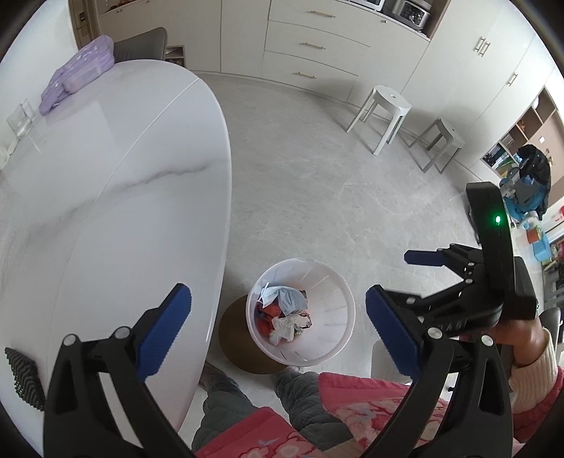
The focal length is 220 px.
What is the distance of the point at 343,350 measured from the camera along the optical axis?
0.890 m

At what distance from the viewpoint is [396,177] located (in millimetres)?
1377

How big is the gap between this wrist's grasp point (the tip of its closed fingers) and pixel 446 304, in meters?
0.129

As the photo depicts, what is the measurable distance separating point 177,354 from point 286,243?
0.893 m

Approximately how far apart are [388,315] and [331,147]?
1.473 metres

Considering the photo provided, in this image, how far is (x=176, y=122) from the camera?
0.325 m

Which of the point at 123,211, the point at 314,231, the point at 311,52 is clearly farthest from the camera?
the point at 311,52

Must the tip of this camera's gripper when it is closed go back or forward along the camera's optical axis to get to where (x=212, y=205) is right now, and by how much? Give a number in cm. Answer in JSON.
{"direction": "forward", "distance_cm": 14.1}

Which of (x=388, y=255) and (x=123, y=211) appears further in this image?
(x=388, y=255)

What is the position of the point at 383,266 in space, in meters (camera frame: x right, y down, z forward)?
(0.583, 0.202, 1.088)

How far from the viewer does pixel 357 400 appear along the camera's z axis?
18.3 centimetres

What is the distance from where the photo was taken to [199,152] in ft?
0.995

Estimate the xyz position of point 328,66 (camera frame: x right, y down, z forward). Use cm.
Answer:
(40.9, -131.1, 135.3)

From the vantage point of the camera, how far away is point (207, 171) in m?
0.291

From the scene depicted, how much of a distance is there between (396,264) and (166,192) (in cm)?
120.7

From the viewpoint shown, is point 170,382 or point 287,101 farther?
point 287,101

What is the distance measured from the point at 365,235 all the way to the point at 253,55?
5.511 ft

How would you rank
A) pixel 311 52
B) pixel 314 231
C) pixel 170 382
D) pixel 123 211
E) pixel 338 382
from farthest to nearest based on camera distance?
pixel 311 52, pixel 314 231, pixel 123 211, pixel 338 382, pixel 170 382

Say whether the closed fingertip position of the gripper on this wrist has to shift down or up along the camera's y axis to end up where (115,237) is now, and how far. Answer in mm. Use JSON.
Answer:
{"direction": "up", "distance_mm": 24}

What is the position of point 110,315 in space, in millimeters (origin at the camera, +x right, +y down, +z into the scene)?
(-208, 106, 195)

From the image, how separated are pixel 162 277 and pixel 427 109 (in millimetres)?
2113

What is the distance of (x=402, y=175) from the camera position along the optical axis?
1.401m

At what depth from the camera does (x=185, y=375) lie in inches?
7.37

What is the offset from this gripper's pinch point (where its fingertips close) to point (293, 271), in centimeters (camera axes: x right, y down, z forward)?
(4.1, 7.2, 41.8)

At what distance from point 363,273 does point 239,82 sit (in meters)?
1.831

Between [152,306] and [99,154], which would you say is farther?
[99,154]

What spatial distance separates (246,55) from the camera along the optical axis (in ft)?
4.610
